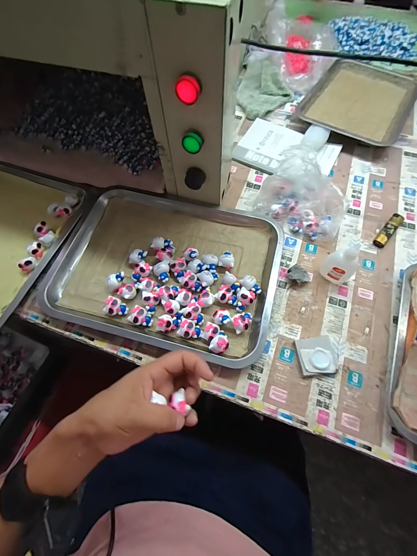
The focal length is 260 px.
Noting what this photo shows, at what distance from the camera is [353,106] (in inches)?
22.61

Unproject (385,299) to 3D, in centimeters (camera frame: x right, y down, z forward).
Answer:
(27.8, 3.4, 40.4)

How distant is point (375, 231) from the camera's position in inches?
17.83

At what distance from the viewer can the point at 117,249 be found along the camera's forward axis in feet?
1.459

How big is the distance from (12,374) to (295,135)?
0.812 meters

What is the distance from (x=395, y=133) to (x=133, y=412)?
0.665 metres

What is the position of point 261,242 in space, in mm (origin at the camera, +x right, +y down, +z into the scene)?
(90, -60, 442)

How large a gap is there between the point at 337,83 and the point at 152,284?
0.654m

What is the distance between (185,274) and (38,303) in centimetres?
23.4

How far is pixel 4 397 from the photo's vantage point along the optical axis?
1.830 ft

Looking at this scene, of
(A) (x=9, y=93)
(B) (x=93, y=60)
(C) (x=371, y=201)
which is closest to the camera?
(B) (x=93, y=60)

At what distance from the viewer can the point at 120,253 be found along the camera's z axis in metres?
0.442

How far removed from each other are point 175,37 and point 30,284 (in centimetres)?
38.4

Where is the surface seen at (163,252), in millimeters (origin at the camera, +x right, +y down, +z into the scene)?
(-72, -41, 415)

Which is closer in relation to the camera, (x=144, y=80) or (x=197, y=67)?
(x=197, y=67)

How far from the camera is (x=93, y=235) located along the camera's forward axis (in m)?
0.453

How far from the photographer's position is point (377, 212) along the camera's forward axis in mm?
475

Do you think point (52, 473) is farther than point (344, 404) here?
No

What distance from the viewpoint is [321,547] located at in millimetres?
775

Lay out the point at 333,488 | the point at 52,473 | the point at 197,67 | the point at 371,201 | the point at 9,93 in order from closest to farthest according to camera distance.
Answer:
the point at 52,473, the point at 197,67, the point at 371,201, the point at 9,93, the point at 333,488

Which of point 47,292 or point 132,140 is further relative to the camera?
point 132,140

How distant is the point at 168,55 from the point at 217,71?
56mm

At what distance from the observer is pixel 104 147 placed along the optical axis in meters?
0.527
